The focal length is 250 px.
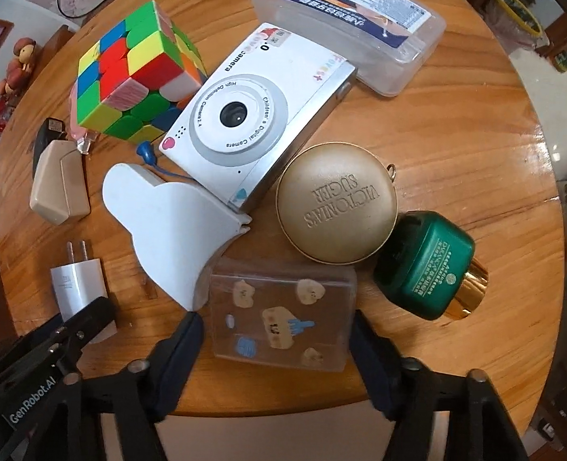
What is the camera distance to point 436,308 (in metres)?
0.074

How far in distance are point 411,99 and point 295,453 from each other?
22.7 centimetres

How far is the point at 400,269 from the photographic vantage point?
8.0 cm

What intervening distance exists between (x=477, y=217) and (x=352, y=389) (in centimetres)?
11.5

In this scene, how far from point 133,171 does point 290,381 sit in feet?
0.461

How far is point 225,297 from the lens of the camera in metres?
0.095

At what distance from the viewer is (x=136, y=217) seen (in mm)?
107

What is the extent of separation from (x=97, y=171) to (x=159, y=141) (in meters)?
0.059

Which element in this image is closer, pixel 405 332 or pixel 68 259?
pixel 405 332

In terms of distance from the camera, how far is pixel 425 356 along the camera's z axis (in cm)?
10.8

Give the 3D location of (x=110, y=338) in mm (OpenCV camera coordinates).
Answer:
(-129, 78, 140)

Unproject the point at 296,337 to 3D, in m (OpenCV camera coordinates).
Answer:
(0.005, 0.041, 0.090)

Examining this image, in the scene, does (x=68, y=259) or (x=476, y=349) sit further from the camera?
(x=68, y=259)

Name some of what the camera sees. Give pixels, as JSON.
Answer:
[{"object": "clear case", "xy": [282, 315]}]

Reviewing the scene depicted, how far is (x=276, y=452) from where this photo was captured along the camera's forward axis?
0.121 meters

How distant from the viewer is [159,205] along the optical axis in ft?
0.340

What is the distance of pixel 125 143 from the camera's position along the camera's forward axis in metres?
0.128

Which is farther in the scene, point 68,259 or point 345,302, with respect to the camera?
point 68,259
